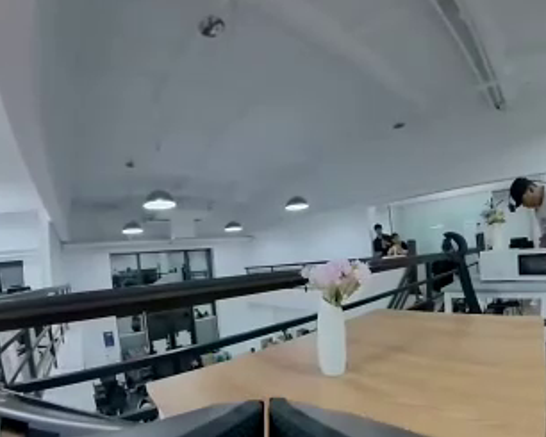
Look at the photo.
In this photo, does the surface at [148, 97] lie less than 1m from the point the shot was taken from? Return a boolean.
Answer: false
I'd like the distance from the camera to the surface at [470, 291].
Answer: 132.6cm
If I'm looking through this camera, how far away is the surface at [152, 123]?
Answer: 354.4cm
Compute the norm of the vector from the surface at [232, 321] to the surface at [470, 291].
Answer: 603.1cm
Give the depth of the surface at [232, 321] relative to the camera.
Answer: 647.6cm
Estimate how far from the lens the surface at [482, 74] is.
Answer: 311.6cm
